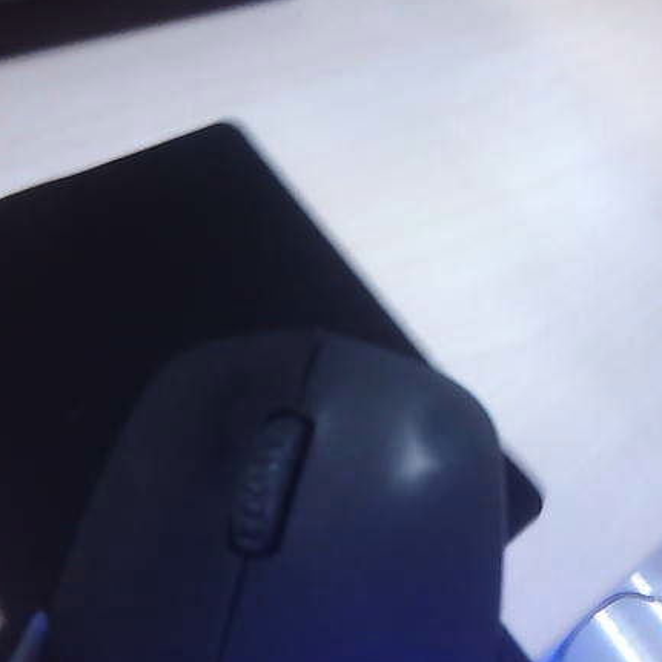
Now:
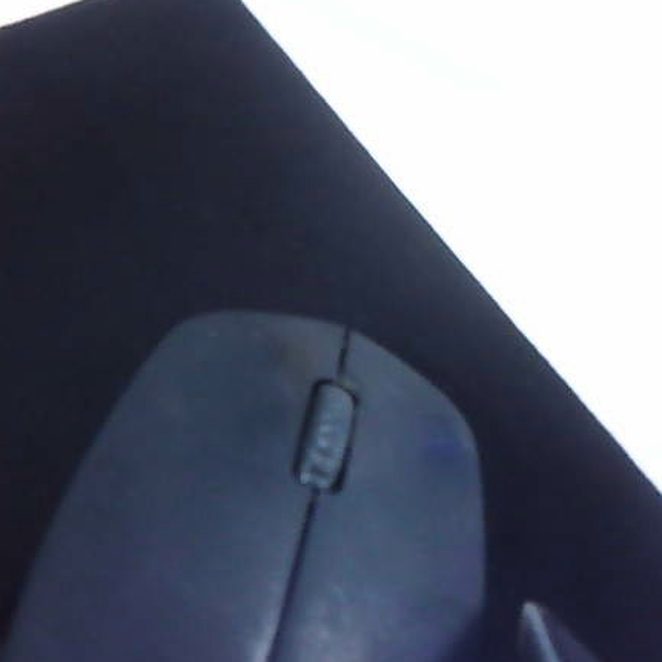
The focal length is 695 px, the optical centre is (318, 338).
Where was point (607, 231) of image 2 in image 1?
[416, 262]
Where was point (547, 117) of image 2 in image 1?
[390, 206]
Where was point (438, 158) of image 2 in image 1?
[330, 225]
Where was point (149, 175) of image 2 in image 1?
[190, 231]
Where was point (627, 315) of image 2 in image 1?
[422, 301]
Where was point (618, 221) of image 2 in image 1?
[423, 257]
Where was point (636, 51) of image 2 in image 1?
[446, 173]
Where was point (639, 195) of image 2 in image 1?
[437, 245]
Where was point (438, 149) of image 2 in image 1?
[330, 221]
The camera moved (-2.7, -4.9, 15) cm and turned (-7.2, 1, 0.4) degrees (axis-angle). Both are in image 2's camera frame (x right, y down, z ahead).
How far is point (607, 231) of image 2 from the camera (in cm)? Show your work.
Match in image 1: (416, 262)
Lens distortion: small
Corrected for the turn = (416, 262) rotated by (7.2, -1, -0.4) degrees = (405, 172)
Disparity in x = 405 - 607 = -202 px
Pixels from centre = 405 - 318 = 87 px
Depth = (focal length * move right - pixels from centre * move ahead) / disparity = (695 * (-2.7) - 87 * 15) / (-202) = (-1876.5 - 1305) / (-202) = -3181.5 / (-202) = 15.8 cm
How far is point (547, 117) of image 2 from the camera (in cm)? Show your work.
Match in image 1: (390, 206)
Lens distortion: small
Corrected for the turn = (390, 206) rotated by (7.2, -1, -0.4) degrees = (379, 113)
Disparity in x = 379 - 547 = -168 px
Pixels from centre = 379 - 318 = 61 px
Depth = (focal length * move right - pixels from centre * move ahead) / disparity = (695 * (-2.7) - 61 * 15) / (-168) = (-1876.5 - 915) / (-168) = -2791.5 / (-168) = 16.6 cm
